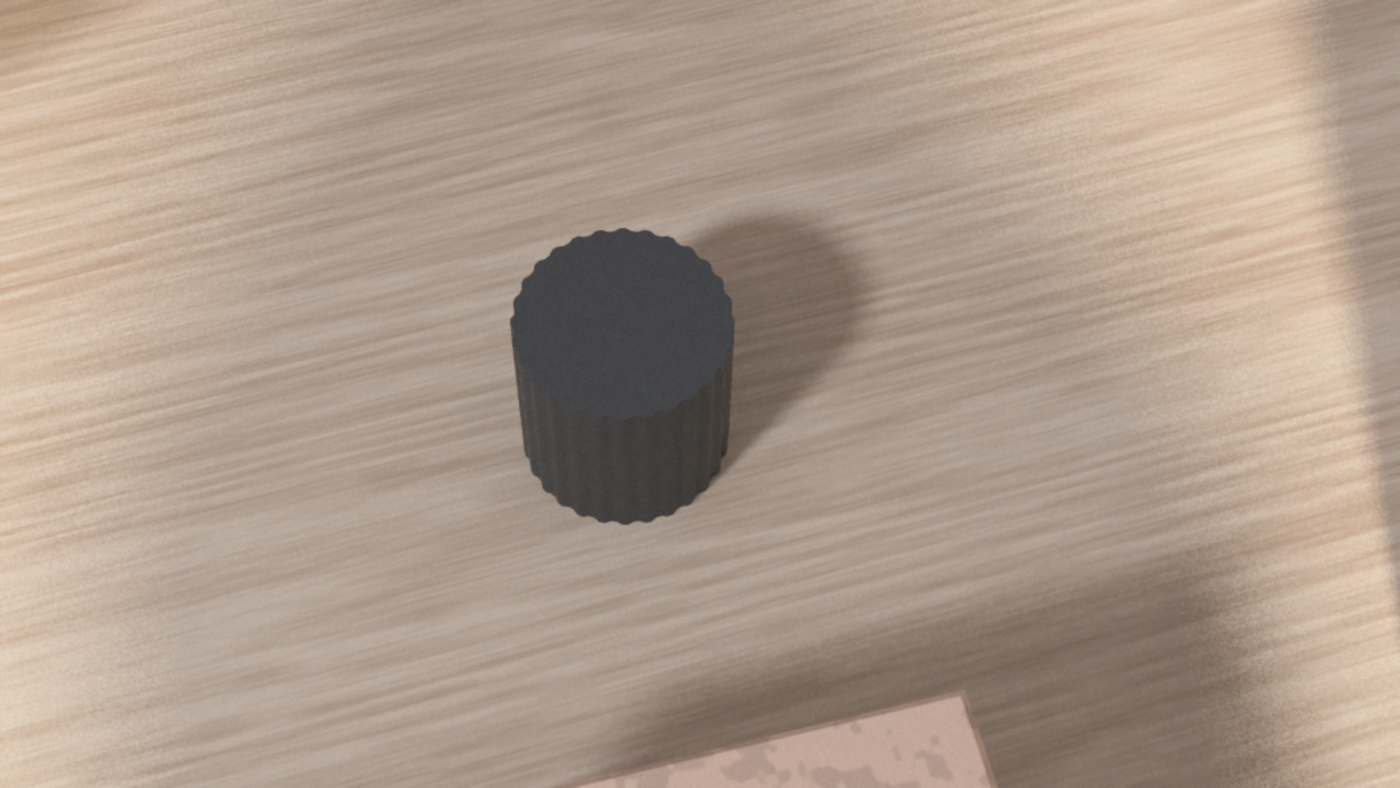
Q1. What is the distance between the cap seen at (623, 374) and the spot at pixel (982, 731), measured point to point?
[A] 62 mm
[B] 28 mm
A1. A

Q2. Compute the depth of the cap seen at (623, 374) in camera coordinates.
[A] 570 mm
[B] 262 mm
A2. B

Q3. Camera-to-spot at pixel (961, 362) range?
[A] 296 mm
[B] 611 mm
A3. A

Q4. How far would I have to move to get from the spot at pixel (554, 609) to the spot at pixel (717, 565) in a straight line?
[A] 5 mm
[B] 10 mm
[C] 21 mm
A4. C

